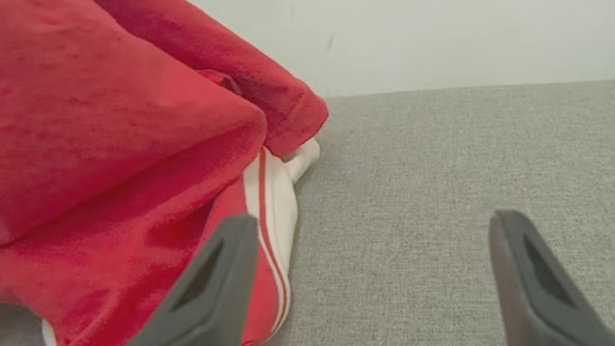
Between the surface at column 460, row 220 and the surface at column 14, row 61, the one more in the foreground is the surface at column 14, row 61.
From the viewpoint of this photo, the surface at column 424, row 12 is 23 inches away.
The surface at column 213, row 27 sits 11 inches from the camera.
